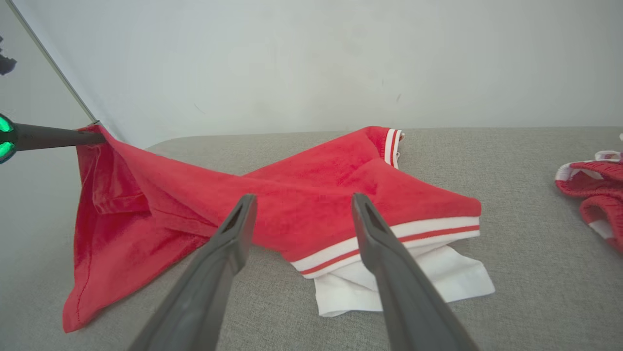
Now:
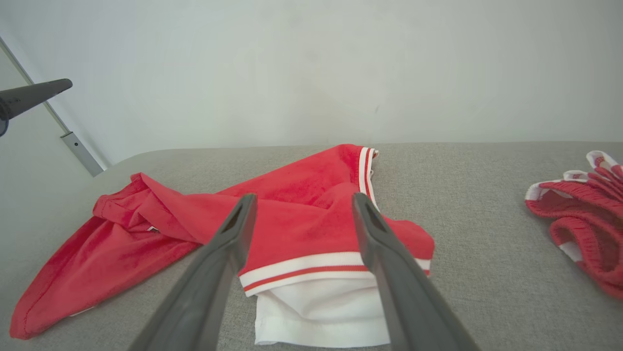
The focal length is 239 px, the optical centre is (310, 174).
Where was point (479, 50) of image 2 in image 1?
[507, 33]
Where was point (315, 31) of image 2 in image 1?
[338, 16]
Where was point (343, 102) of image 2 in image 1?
[365, 88]
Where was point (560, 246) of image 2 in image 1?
[590, 224]
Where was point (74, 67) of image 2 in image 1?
[101, 56]
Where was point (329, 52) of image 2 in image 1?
[352, 37]
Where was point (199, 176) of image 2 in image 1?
[227, 159]
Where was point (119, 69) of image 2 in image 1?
[144, 58]
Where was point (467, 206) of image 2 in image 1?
[495, 186]
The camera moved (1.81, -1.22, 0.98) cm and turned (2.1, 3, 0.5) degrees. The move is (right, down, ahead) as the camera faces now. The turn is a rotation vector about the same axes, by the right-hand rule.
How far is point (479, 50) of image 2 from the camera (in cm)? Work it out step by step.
In image 1: (507, 33)
Lens distortion: too large to triangulate
Depth by eye ~ 39.5 cm
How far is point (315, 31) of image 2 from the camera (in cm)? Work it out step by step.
In image 1: (338, 16)
Lens distortion: small
Without the rotation = (338, 16) rotated by (-2.1, -3, -0.5) degrees = (324, 29)
Disparity in x = 324 - 315 = 9 px, too small to triangulate
Depth by eye ~ 45.3 cm
